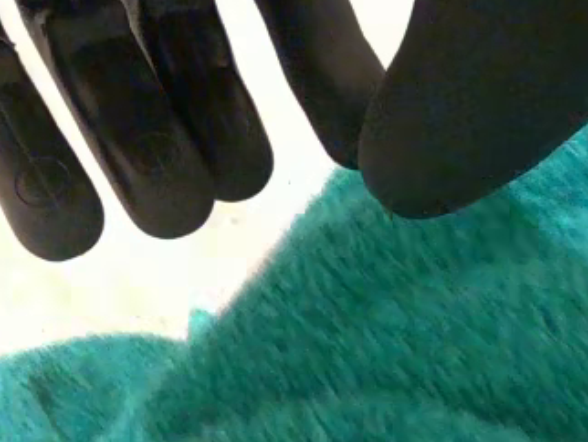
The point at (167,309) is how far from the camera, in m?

0.49 meters

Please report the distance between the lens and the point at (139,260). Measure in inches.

19 inches

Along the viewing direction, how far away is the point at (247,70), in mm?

497 millimeters

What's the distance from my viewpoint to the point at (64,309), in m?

0.48 meters

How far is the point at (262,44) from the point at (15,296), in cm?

24 centimeters

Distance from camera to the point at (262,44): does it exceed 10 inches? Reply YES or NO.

YES

